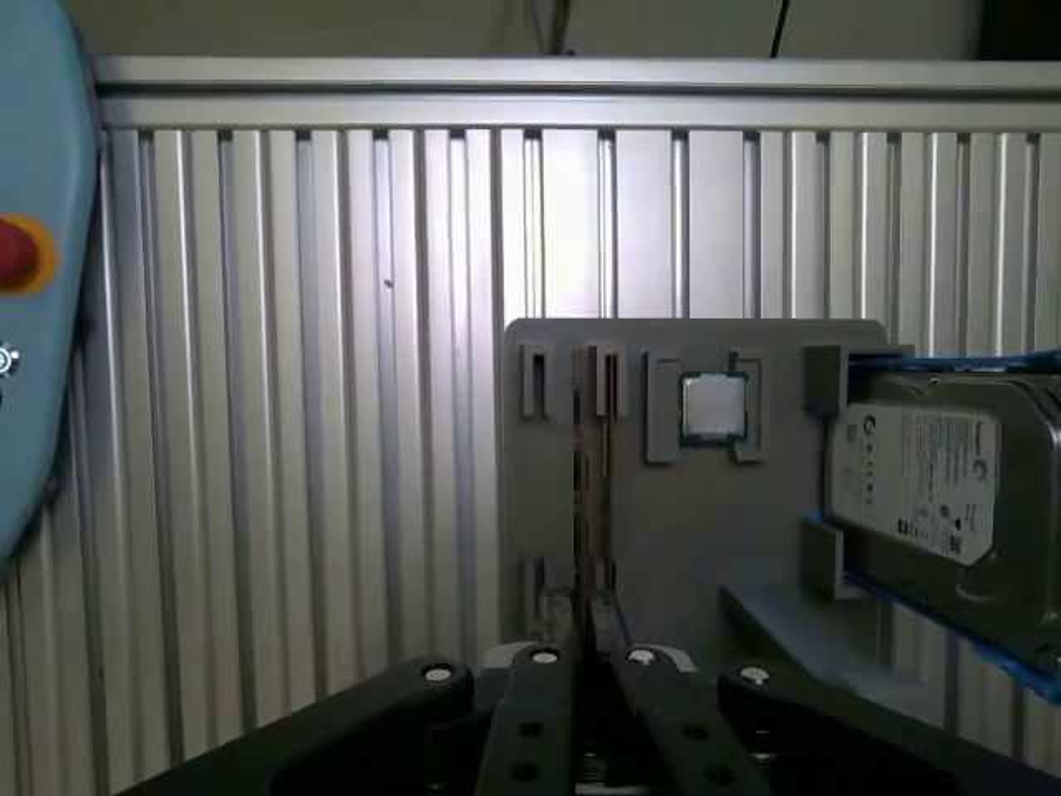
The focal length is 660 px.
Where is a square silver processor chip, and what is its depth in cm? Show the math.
Pixel: (713, 403)
Edge pixels: (713, 373), (713, 440)
Apparent size = 440 - 373 = 67 px
Real size ~ 3.4 cm
Distance = focal length * real size / apparent size = 660 * 3.4 / 67 = 33.5 cm
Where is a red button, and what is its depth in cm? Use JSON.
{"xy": [25, 267], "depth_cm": 29.3}
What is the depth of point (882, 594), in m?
0.30
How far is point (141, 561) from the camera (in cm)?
34.1
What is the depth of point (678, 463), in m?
0.35
